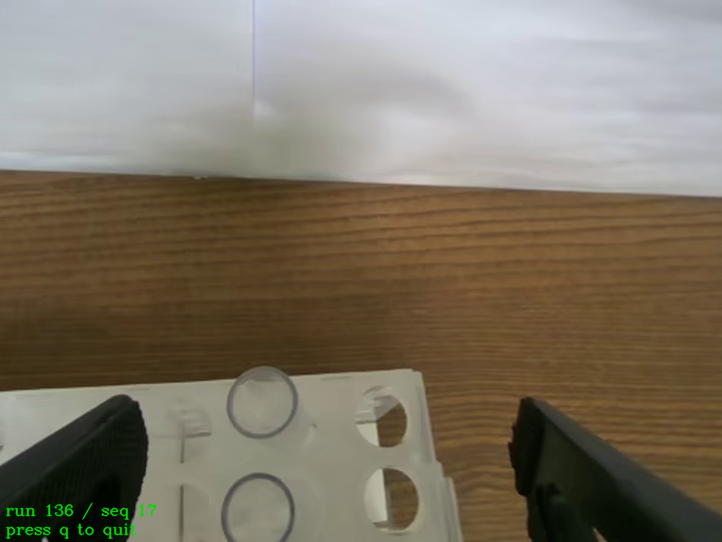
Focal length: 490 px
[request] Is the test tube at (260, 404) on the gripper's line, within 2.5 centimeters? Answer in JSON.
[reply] {"result": false}
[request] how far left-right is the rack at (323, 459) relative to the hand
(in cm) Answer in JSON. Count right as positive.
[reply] {"right_cm": -0.2}
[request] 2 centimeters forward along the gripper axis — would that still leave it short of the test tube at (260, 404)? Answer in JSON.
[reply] {"result": true}
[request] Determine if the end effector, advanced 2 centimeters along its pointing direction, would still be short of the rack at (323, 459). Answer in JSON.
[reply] {"result": true}
